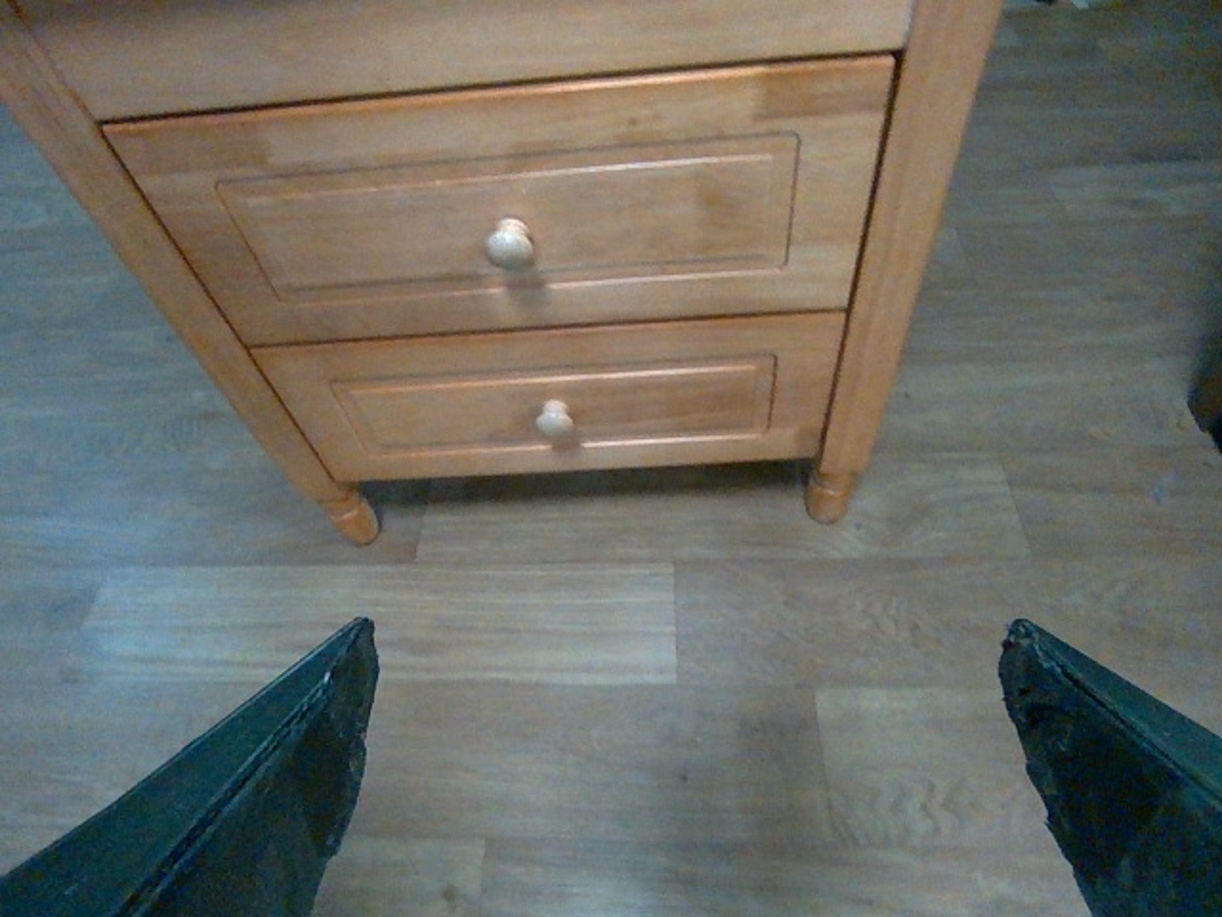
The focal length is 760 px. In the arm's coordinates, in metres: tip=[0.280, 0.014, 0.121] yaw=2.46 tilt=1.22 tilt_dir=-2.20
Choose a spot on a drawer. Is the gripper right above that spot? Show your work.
Drawer: at (344, 218)
Going straight down, the gripper lands: below the image
Error right in the image ≈ -0.165 m
Error up in the image ≈ 0.304 m
Image right, in the arm's axes = (cos(yaw), sin(yaw)) = (cos(2.46), sin(2.46)) = (-0.777, 0.630)
Image up, in the arm's axes = (-sin(yaw), cos(yaw)) = (-0.630, -0.777)
Move = error right × image right + error up × image up = -0.165 × (-0.777, 0.630) + 0.304 × (-0.630, -0.777) = (-0.063, -0.340) m
Target = tip + move = (0.280, 0.014) + (-0.063, -0.340) = (0.217, -0.326) m
Distance to move = √((-0.063)² + (-0.340)²) = 0.346 m
Lined up (within 0.02 m)? 0.346 ≥ 0.02, so no
